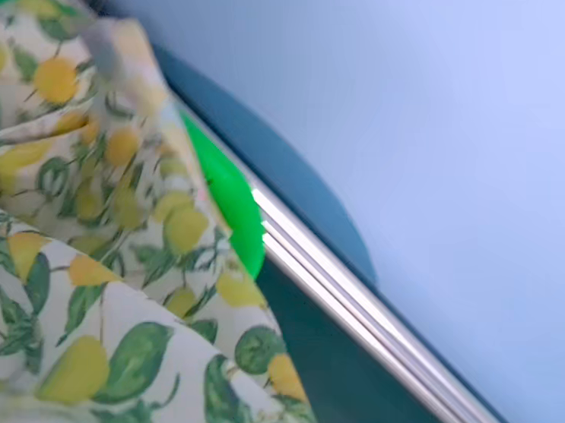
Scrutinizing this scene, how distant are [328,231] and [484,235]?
0.151 metres

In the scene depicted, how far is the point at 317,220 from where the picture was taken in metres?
0.501

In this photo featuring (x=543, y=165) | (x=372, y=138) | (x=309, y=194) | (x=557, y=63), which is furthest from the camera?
(x=309, y=194)

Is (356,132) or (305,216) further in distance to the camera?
(305,216)

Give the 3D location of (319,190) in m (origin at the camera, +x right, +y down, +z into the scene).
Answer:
(0.036, -0.018, 0.475)

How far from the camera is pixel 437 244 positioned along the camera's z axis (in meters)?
0.454

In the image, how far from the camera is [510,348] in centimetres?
50.2

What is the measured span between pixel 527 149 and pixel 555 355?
0.235 metres

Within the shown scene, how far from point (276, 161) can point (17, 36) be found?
23.2 centimetres

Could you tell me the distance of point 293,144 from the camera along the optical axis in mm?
450

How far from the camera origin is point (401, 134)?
39.0 cm

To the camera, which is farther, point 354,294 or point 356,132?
point 354,294

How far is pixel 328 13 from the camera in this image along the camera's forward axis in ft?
1.142

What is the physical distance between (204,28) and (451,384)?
0.398 m

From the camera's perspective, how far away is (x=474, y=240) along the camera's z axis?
1.414 ft

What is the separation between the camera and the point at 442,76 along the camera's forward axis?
1.115 ft

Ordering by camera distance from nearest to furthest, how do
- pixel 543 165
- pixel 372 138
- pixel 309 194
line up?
pixel 543 165 → pixel 372 138 → pixel 309 194

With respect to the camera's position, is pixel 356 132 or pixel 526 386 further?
pixel 526 386

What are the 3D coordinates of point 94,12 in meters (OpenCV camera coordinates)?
(-0.144, -0.147, 0.412)

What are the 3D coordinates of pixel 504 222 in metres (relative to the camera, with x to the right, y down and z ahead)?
(0.184, 0.009, 0.401)

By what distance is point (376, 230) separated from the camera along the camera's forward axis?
0.476 metres

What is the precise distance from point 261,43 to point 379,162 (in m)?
0.131

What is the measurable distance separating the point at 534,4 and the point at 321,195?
249 millimetres
